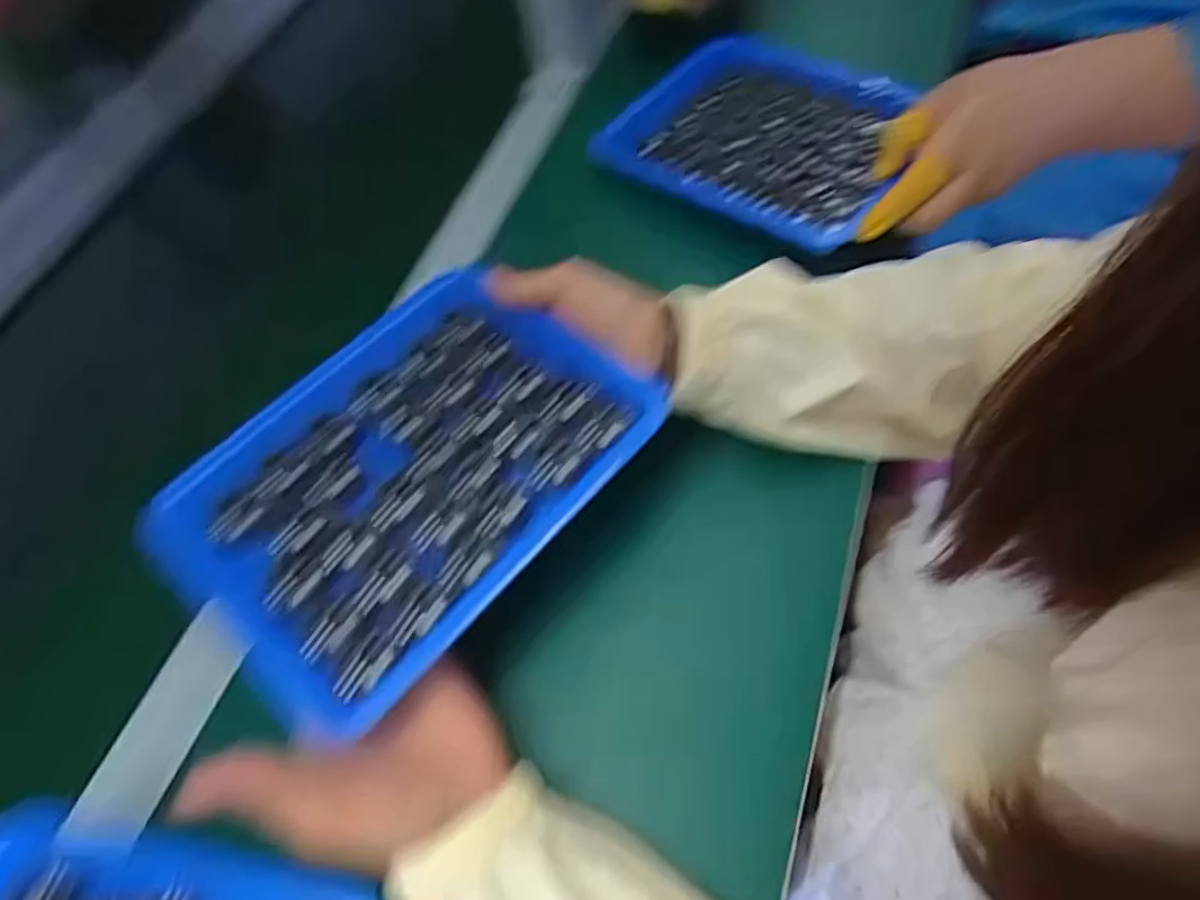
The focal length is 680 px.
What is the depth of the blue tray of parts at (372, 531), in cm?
34.4
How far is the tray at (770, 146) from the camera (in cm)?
51.5
